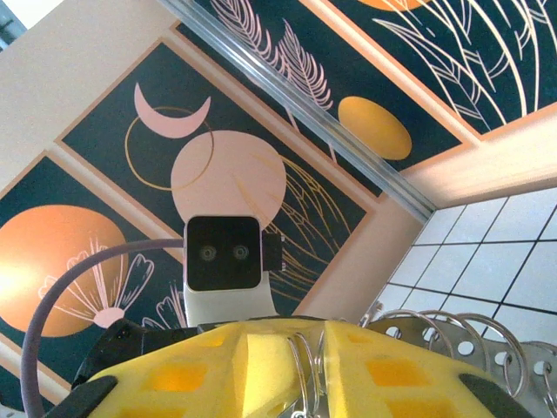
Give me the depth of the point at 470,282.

0.507 meters

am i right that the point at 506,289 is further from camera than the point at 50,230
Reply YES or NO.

NO

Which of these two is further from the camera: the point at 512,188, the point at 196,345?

The point at 512,188

